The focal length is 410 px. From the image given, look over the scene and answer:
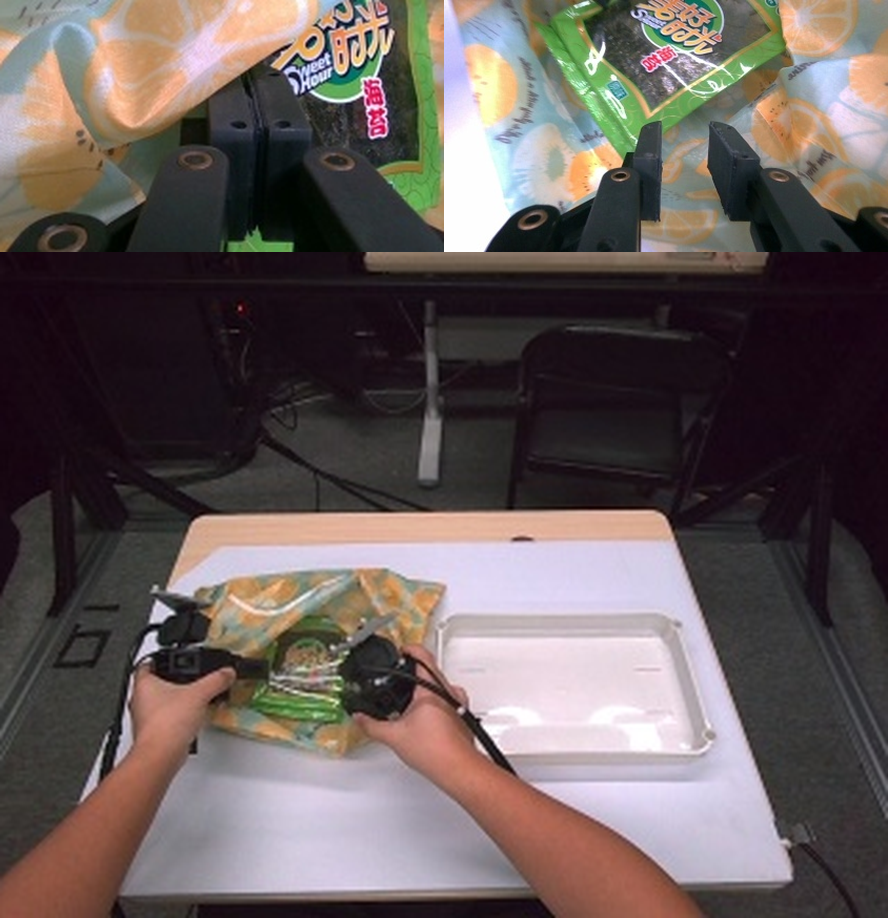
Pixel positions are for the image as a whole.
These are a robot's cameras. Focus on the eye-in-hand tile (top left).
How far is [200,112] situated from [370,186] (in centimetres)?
4.2

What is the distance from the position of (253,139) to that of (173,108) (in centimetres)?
2.1

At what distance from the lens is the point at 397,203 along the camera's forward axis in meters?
0.064

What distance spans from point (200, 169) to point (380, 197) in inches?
1.17

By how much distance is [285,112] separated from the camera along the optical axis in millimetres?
85

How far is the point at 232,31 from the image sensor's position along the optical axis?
0.100m

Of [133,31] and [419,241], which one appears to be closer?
[419,241]

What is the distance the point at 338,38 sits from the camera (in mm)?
148

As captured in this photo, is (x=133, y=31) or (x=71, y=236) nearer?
(x=71, y=236)

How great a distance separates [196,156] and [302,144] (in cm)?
2.0

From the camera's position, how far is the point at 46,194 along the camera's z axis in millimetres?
88

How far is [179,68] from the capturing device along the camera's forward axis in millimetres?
91

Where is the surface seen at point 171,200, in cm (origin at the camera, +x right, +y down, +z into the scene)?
(-0.8, 1.1, 6.5)

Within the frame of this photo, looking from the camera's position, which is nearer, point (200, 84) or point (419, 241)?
point (419, 241)

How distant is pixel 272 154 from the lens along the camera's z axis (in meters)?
0.080

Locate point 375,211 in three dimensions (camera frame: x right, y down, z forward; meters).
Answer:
(0.023, 0.013, 0.062)

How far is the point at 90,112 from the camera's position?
0.089 m
